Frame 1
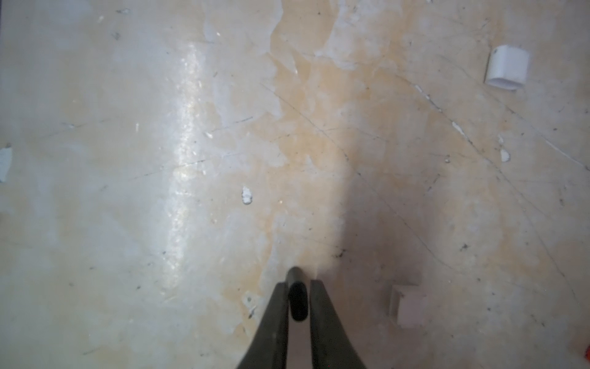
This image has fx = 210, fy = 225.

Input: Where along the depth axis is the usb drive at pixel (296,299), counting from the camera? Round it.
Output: 9 cm
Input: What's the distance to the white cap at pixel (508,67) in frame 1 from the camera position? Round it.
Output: 11 cm
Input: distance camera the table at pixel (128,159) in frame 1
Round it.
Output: 9 cm
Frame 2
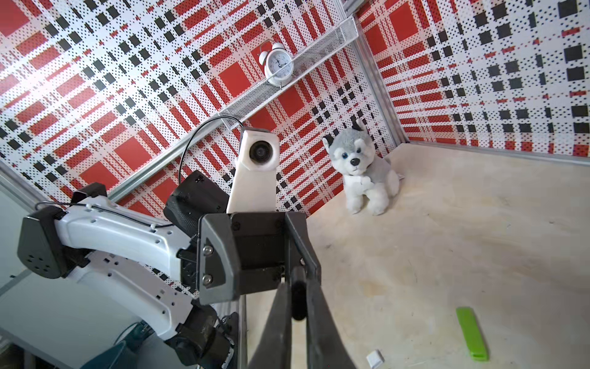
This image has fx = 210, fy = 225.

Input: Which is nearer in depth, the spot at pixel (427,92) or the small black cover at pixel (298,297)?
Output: The small black cover at pixel (298,297)
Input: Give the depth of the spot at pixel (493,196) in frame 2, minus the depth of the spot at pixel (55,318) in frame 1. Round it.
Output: 31 cm
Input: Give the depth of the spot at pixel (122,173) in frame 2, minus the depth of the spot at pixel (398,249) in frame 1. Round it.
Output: 51 cm
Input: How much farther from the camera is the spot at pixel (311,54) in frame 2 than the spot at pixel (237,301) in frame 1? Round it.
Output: 54 cm
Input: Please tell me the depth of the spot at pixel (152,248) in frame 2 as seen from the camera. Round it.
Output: 28 cm
